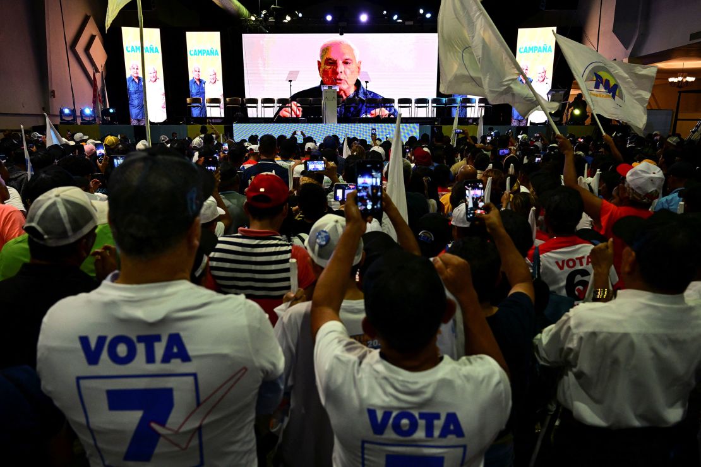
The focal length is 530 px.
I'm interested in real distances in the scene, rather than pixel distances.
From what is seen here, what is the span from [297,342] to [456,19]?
3746 mm

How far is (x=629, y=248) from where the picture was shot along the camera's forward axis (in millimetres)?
1768

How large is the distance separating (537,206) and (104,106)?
1867 cm

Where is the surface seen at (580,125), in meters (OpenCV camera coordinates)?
(5.87, -2.75, 13.44)

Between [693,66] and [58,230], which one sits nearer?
[58,230]

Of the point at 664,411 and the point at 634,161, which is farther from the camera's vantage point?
the point at 634,161

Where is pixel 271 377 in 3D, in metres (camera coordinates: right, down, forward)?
(-0.21, 0.38, 1.38)

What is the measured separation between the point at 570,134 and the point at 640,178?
10047 mm

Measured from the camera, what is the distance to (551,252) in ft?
8.87

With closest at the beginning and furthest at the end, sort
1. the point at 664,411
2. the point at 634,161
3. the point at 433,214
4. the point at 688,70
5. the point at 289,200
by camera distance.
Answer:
1. the point at 664,411
2. the point at 433,214
3. the point at 289,200
4. the point at 634,161
5. the point at 688,70

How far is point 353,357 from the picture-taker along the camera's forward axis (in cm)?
130

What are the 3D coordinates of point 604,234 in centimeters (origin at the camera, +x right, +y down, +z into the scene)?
(164, 1, 339)

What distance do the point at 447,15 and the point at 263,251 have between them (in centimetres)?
314

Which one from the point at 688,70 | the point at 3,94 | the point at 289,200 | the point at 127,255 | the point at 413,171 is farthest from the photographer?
the point at 688,70

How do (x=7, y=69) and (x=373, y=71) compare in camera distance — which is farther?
(x=373, y=71)

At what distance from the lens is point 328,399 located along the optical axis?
132 cm

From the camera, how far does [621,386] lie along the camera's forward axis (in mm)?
1678

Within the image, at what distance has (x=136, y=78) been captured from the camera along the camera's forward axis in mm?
19281

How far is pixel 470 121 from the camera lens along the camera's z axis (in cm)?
1670

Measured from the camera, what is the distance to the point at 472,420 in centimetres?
125

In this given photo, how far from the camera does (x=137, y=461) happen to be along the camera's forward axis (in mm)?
1302

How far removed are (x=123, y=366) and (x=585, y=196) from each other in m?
3.01

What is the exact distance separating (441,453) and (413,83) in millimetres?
19142
